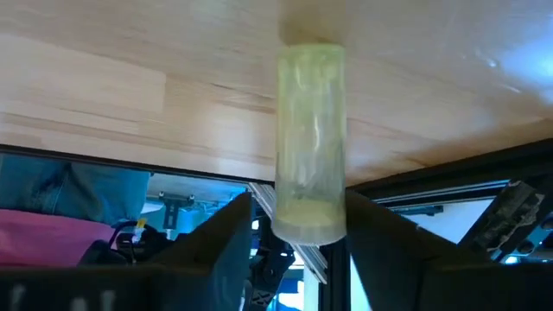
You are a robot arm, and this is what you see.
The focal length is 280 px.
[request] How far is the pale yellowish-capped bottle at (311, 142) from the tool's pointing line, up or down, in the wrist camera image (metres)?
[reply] You need 0.026 m up.
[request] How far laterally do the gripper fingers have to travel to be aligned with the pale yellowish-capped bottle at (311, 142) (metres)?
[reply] Probably 0.001 m right.
